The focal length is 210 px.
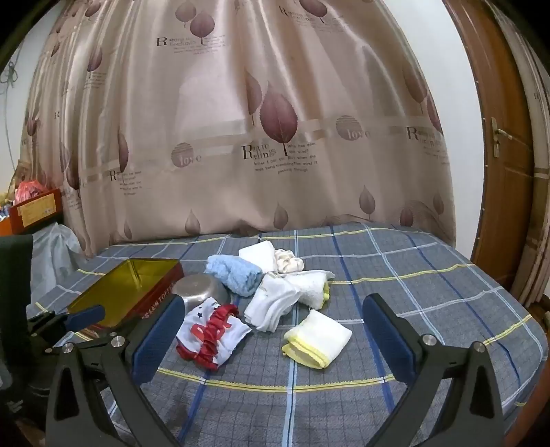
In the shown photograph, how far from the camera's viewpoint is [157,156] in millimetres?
570

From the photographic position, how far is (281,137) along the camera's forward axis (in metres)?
0.491

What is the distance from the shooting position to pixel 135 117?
50.5 cm

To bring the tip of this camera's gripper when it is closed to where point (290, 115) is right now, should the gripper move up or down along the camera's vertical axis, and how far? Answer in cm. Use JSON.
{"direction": "up", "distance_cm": 32.3}

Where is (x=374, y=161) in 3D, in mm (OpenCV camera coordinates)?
(296, -214, 550)

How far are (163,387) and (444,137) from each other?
2.441 ft

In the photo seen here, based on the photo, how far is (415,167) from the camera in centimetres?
52.7

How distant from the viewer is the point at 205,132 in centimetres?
55.1

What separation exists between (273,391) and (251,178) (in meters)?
0.516

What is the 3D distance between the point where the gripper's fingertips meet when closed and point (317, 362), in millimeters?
133

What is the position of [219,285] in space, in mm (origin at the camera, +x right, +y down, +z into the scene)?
(-94, 89, 348)

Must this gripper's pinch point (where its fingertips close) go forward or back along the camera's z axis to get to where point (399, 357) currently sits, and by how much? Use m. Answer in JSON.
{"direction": "back", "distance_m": 0.067}

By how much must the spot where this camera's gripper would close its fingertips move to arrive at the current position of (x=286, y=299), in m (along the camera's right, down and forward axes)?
(0.015, 0.050, 0.142)

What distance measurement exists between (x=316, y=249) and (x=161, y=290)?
36.4 centimetres

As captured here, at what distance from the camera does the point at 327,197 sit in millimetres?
577

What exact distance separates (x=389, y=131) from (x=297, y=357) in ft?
2.049

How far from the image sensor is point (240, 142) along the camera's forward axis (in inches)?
21.99

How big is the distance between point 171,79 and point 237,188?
0.433 meters

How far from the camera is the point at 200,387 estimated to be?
0.613 ft

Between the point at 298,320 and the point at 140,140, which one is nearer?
the point at 298,320

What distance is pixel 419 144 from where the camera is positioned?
477 millimetres

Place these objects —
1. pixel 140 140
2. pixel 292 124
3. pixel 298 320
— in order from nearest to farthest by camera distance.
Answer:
pixel 298 320, pixel 292 124, pixel 140 140

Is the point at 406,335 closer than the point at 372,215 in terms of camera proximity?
Yes

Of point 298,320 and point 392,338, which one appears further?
point 298,320

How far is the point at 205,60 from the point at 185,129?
0.237m

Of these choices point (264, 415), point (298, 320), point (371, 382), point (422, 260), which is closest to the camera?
point (264, 415)

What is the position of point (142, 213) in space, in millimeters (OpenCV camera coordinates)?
(-455, -71, 631)
